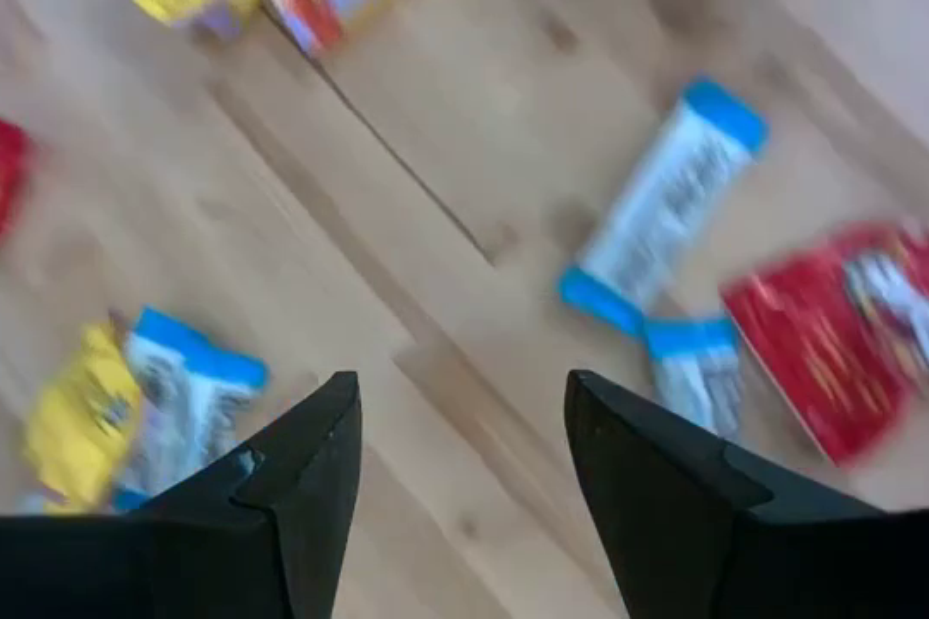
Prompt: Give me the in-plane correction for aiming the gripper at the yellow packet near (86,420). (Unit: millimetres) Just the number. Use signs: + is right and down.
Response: [-150, +69]

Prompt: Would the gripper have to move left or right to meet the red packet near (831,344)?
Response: right

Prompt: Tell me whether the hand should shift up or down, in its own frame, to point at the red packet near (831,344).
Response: down

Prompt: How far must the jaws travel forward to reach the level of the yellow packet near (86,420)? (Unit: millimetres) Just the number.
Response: 101

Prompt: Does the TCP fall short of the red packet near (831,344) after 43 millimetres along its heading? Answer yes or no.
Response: Yes

